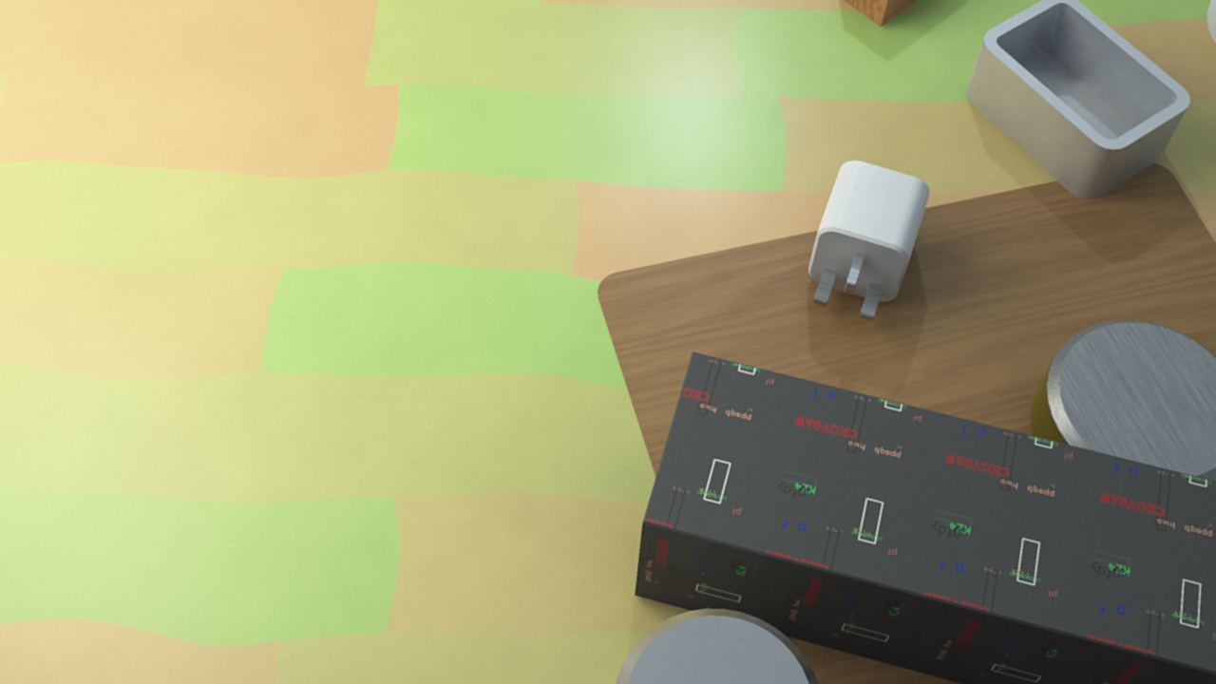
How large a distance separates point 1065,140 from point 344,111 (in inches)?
14.11

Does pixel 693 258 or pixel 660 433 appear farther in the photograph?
pixel 693 258

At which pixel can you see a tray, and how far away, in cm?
(1086, 85), 74.7 cm

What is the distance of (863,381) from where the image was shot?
2.131ft

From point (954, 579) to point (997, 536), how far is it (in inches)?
1.01

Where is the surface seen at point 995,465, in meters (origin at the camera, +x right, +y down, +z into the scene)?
(0.148, 0.047, 0.548)

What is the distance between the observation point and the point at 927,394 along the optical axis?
0.65 meters

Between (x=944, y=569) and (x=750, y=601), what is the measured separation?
80 mm

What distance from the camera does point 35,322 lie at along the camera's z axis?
2.153 feet

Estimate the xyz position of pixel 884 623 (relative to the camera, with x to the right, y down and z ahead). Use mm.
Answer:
(106, 107, 547)

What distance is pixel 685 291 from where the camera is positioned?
674mm

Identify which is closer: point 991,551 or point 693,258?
point 991,551

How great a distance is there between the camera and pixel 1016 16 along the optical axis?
2.373 ft

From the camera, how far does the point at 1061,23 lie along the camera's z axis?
73.9 cm

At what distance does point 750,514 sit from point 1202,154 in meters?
0.35

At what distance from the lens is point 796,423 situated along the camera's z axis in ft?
1.82

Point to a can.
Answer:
(1132, 396)

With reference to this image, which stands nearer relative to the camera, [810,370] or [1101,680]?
[1101,680]

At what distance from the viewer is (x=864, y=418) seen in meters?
0.56
